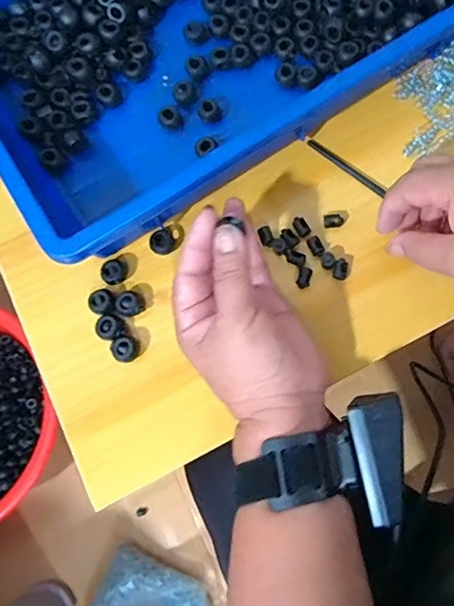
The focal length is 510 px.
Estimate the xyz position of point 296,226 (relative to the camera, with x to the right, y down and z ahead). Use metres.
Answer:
(0.051, -0.054, 0.350)

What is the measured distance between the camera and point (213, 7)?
0.384m

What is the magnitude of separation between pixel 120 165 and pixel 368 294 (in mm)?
203

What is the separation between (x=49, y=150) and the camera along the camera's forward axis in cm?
38.1

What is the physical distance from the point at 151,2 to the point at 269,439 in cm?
32.9

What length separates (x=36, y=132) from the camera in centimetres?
38.8

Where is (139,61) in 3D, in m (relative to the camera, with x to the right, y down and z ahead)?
(-0.061, -0.180, 0.386)

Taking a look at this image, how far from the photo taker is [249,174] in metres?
0.373

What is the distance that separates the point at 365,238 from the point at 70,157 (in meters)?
0.222

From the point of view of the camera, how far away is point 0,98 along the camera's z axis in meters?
0.398

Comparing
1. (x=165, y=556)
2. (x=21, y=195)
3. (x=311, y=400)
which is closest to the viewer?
(x=311, y=400)

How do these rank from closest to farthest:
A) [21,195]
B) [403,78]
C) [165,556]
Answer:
[21,195]
[403,78]
[165,556]

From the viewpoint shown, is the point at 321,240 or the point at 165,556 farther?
the point at 165,556

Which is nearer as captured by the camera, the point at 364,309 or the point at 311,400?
the point at 311,400

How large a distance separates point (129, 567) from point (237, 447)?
1.853ft

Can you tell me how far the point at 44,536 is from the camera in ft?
2.616

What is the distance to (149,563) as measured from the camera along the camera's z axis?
75.8cm

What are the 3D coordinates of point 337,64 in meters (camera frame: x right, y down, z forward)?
(0.083, -0.175, 0.356)

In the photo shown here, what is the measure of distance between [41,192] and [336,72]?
0.220m

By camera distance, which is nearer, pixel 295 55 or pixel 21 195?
pixel 21 195

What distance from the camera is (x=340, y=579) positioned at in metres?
0.249

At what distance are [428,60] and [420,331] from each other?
0.205 metres

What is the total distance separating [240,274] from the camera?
281 millimetres
